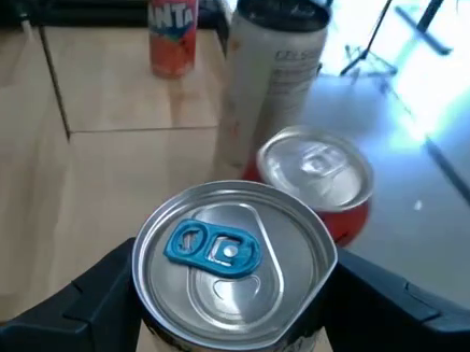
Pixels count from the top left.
**Question:** Sideways bump of the red Fanta can near (168, 29) with the gripper: leading edge is left or right, camera view? Answer in JSON.
**Answer:** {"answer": "left"}

**Question:** Of the red Fanta can near (168, 29) or the slim can near (278, 30), which one would someone be wrong to call the one on the left in this photo? Answer in JSON.
**Answer:** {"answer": "the slim can"}

**Question:** A time-of-flight sensor at the camera times light round trips. Which gives the shorter round trip: the slim can near (278, 30) or the red Fanta can near (168, 29)? Answer in JSON.
**Answer:** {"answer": "the slim can"}

**Question:** If the gripper always grabs whichever remaining object is closest to the camera, would it grab the slim can near (278, 30) earlier than the red Fanta can near (168, 29)? Answer in JSON.
**Answer:** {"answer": "yes"}

